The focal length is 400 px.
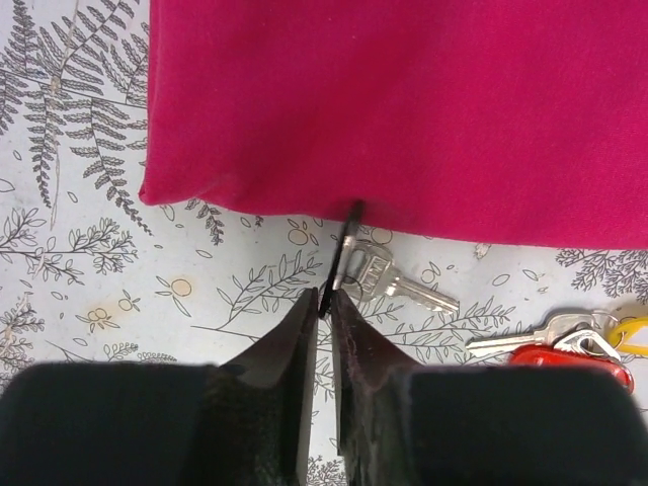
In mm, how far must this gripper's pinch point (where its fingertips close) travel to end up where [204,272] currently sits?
55

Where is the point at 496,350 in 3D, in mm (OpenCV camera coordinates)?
(74, 45, 172)

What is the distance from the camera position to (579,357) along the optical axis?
164 millimetres

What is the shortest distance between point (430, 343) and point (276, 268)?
0.074 metres

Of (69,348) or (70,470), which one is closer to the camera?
(70,470)

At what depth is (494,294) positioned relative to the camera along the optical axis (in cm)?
16.5

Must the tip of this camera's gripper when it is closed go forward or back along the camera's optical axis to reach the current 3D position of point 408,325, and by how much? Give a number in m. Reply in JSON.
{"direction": "forward", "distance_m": 0.022}

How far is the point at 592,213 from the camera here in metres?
0.141

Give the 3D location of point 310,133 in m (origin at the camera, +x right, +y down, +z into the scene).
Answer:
(-0.006, -0.038, 0.133)

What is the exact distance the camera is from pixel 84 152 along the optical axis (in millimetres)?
155

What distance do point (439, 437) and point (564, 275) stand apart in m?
0.159

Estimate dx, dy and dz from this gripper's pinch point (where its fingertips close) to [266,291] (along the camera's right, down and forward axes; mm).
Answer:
(-25, 0, 20)

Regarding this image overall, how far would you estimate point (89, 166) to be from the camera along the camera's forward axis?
0.157m

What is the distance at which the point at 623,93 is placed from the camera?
12.7cm

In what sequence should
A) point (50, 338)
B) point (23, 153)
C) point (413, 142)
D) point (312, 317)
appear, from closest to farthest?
point (312, 317)
point (413, 142)
point (23, 153)
point (50, 338)

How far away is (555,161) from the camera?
136mm

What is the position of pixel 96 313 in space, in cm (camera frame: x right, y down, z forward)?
(-10.3, 2.9, 17.5)

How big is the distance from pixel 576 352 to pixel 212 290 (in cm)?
15.7

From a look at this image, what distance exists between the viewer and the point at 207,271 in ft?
0.549

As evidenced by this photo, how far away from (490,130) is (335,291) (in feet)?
0.257

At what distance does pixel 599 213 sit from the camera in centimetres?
14.1

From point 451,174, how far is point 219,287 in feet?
0.340

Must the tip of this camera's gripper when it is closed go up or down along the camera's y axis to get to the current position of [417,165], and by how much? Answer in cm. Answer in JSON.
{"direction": "up", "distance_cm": 4.7}

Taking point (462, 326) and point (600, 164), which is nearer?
point (600, 164)

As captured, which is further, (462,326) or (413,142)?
(462,326)

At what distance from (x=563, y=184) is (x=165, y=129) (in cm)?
13.6

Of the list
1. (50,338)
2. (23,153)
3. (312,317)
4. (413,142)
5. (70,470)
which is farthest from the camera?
(50,338)
